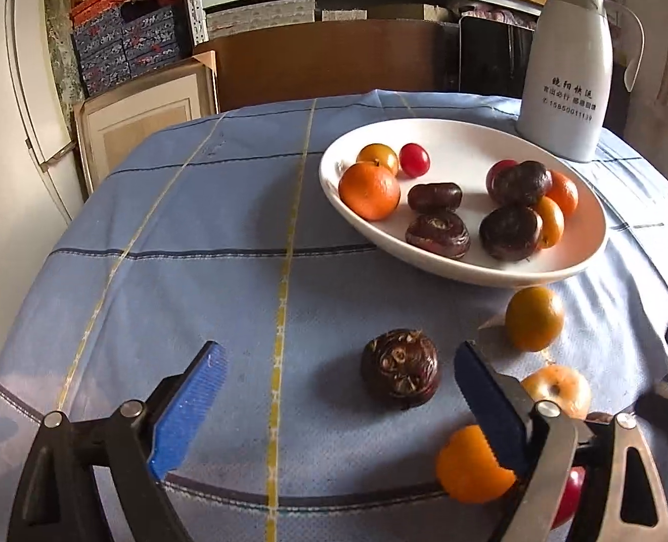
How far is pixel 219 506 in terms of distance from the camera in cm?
11.0

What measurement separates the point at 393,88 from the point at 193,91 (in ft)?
2.342

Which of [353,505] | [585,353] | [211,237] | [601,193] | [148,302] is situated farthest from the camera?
[601,193]

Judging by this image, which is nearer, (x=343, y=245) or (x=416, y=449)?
(x=416, y=449)

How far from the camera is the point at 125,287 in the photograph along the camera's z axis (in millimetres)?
209

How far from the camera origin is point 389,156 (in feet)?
0.820

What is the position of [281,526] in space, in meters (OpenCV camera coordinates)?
(-0.024, 0.116, 0.104)

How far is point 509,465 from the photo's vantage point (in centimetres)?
6.3

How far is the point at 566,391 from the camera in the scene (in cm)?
10.4

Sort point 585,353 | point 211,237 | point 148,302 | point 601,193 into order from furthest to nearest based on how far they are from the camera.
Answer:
point 601,193
point 211,237
point 148,302
point 585,353

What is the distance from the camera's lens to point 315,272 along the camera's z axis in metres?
0.212

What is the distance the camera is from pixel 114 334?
0.588 feet

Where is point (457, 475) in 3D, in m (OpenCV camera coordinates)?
(0.048, 0.081, 0.096)

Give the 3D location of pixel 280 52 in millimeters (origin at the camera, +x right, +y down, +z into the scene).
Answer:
(-187, -749, 868)

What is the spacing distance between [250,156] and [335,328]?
0.261 metres

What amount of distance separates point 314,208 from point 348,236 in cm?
4.8

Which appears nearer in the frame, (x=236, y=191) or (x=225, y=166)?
(x=236, y=191)

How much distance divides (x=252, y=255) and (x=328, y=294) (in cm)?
7.0

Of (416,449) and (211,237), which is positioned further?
(211,237)

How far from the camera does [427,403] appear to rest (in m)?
0.144

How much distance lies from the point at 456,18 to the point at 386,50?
0.377 m

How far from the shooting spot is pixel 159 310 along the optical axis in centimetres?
19.4

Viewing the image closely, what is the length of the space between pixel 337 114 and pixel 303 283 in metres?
0.334
